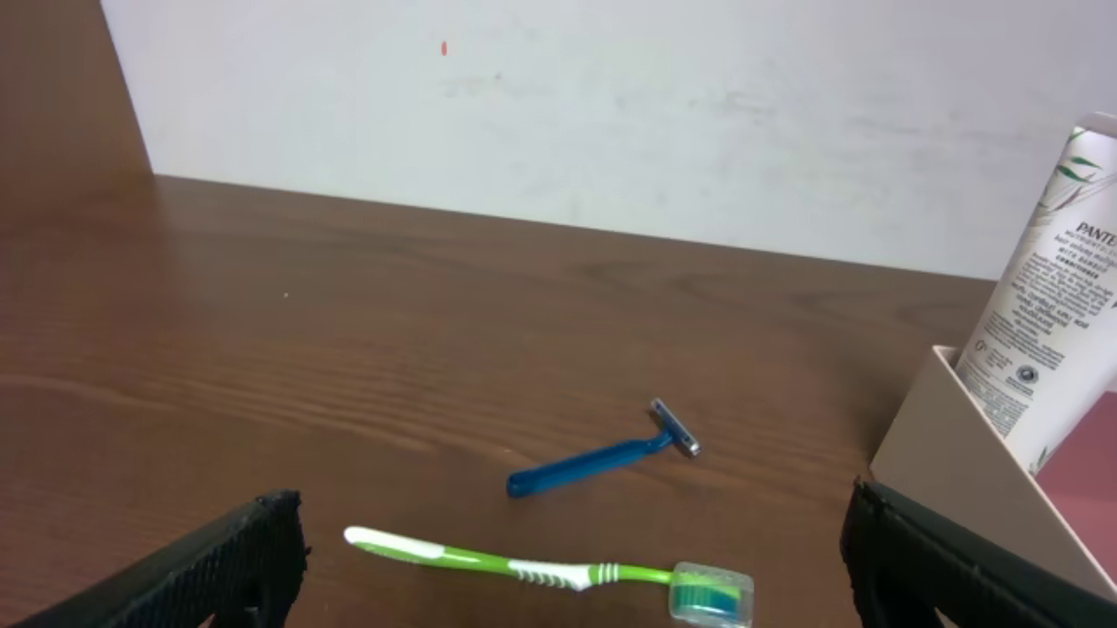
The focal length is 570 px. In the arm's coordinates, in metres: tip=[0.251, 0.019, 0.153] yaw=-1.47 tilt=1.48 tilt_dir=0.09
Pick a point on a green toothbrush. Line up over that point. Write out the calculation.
Green toothbrush: at (711, 592)
Where the gripper would land: below the image
Error right in the image ≈ 0.085 m
Error up in the image ≈ 0.087 m
Image right, in the arm's axes = (cos(yaw), sin(yaw)) = (cos(-1.47), sin(-1.47)) = (0.101, -0.995)
Image up, in the arm's axes = (-sin(yaw), cos(yaw)) = (0.995, 0.101)
Move = error right * image right + error up * image up = 0.085 * (0.101, -0.995) + 0.087 * (0.995, 0.101) = (0.095, -0.076) m
New position = tip + move = (0.251, 0.019) + (0.095, -0.076) = (0.346, -0.057) m
Distance to move = sqrt(0.095^2 + (-0.076)^2) = 0.122 m
Lined up before the move (within 0.02 m)? 0.122 >= 0.02, so no
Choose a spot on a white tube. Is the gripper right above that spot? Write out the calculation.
White tube: at (1037, 365)
Where the gripper would land: below the image
Error right in the image ≈ 0.213 m
Error up in the image ≈ 0.132 m
Image right, in the arm's axes = (cos(yaw), sin(yaw)) = (cos(-1.47), sin(-1.47)) = (0.101, -0.995)
Image up, in the arm's axes = (-sin(yaw), cos(yaw)) = (0.995, 0.101)
Move = error right * image right + error up * image up = 0.213 * (0.101, -0.995) + 0.132 * (0.995, 0.101) = (0.153, -0.199) m
New position = tip + move = (0.251, 0.019) + (0.153, -0.199) = (0.404, -0.180) m
Distance to move = sqrt(0.153^2 + (-0.199)^2) = 0.251 m
Lined up (within 0.02 m)? 0.251 >= 0.02, so no
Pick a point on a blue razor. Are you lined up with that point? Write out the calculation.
Blue razor: at (555, 473)
Where the gripper would land: below the image
Error right in the image ≈ 0.016 m
Error up in the image ≈ 0.157 m
Image right, in the arm's axes = (cos(yaw), sin(yaw)) = (cos(-1.47), sin(-1.47)) = (0.101, -0.995)
Image up, in the arm's axes = (-sin(yaw), cos(yaw)) = (0.995, 0.101)
Move = error right * image right + error up * image up = 0.016 * (0.101, -0.995) + 0.157 * (0.995, 0.101) = (0.158, 0.000) m
New position = tip + move = (0.251, 0.019) + (0.158, 0.000) = (0.409, 0.019) m
Distance to move = sqrt(0.158^2 + 0.000^2) = 0.158 m
Lined up (within 0.02 m)? 0.158 >= 0.02, so no
